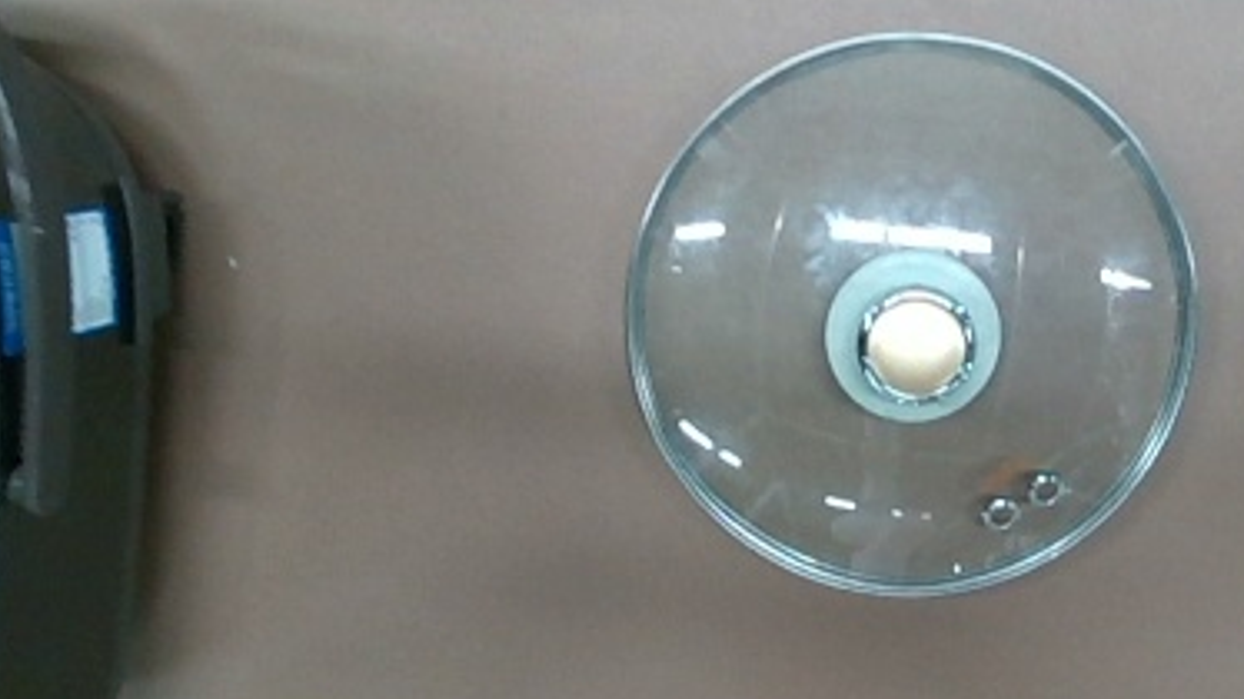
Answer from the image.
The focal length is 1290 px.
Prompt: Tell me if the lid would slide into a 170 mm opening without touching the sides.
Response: no

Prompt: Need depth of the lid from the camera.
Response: I'd say 565 mm.

